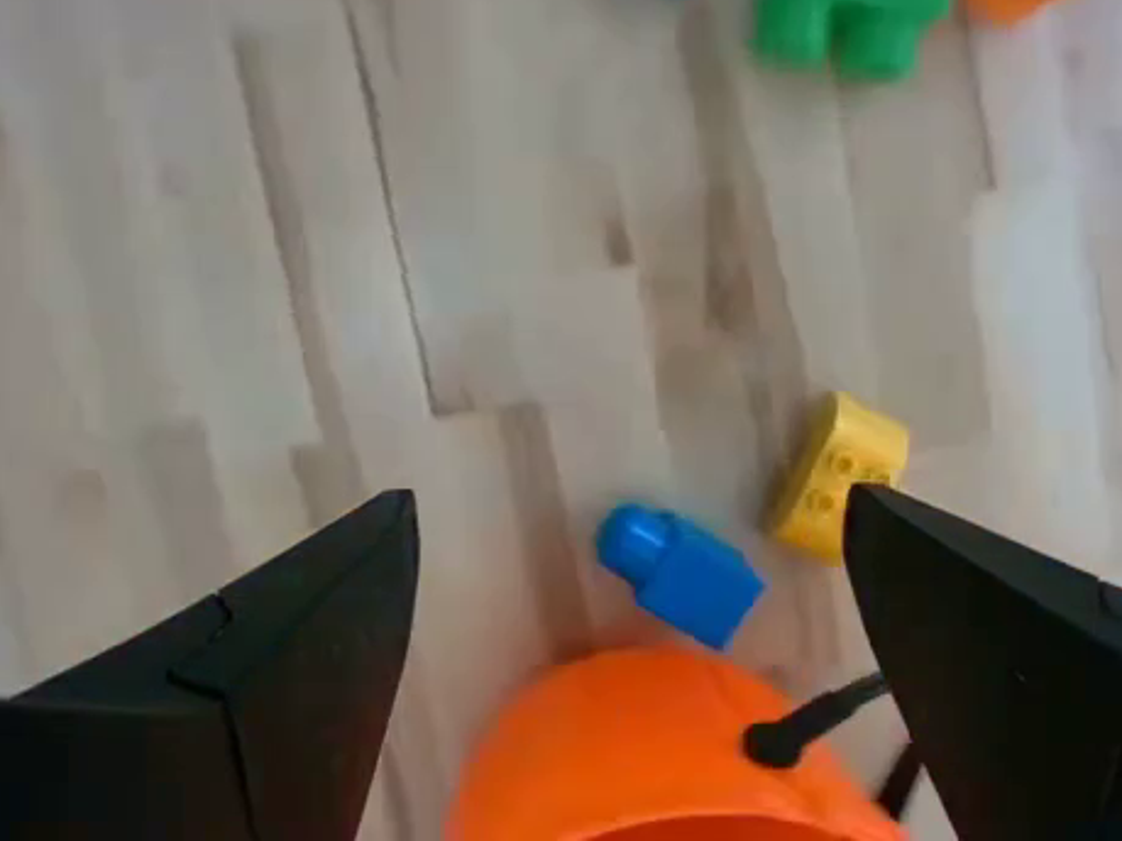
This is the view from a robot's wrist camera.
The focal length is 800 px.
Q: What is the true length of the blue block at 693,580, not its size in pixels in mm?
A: 61 mm
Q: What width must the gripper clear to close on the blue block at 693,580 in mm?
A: 35 mm
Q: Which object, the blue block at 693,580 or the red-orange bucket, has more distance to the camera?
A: The blue block
